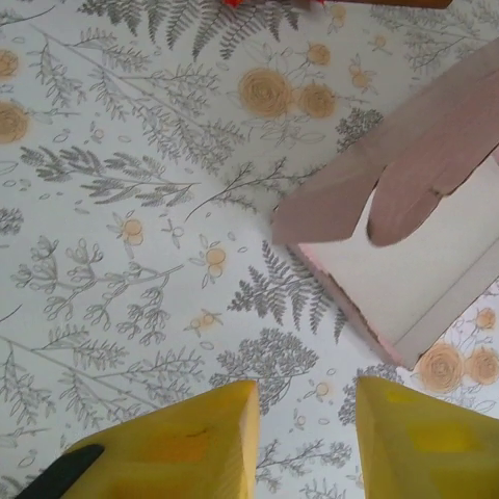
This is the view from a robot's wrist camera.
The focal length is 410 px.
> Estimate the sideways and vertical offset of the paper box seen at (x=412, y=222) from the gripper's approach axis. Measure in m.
Move 0.034 meters right and 0.023 meters up.
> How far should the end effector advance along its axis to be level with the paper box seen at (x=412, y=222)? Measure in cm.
The paper box seen at (x=412, y=222): 5.1 centimeters.
